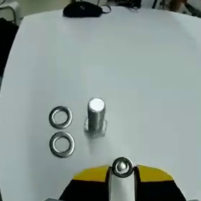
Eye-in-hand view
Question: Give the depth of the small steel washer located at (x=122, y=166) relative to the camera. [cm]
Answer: 12.9 centimetres

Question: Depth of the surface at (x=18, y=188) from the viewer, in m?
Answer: 0.159 metres

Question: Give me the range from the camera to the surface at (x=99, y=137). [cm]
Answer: 20.9 centimetres

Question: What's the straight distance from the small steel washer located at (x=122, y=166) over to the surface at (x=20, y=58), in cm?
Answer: 29.1 centimetres

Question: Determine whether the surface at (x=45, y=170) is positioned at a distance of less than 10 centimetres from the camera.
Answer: no

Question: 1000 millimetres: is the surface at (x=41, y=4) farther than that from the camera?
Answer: yes

